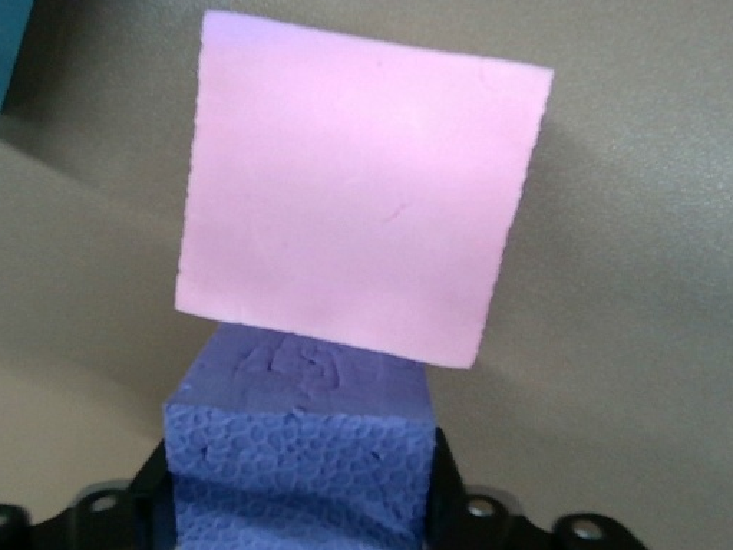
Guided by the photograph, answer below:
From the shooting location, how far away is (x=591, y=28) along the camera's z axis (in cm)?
14.6

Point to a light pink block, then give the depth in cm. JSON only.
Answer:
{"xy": [359, 196], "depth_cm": 10.4}

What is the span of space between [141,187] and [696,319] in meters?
0.172

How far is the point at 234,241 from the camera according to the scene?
10.7 centimetres

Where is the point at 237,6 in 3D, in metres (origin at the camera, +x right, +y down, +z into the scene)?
(-0.035, -0.074, 0.148)

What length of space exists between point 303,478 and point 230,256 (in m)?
0.053

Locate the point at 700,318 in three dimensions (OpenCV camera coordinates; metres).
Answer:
(0.100, 0.013, 0.170)

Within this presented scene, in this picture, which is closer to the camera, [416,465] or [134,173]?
[416,465]

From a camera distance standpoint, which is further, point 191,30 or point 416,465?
point 191,30

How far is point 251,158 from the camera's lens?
0.102 m

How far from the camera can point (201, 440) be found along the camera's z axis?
0.122 m

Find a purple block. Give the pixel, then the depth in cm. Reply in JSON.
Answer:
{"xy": [301, 476], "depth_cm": 12.4}

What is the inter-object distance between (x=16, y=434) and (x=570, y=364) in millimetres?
195

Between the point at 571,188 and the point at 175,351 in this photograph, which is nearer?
the point at 571,188

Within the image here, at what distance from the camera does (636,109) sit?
0.499ft

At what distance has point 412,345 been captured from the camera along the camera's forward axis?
0.369 feet

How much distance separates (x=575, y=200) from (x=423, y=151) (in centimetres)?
7.8

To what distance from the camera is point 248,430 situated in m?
0.121

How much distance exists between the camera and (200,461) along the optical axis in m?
0.124
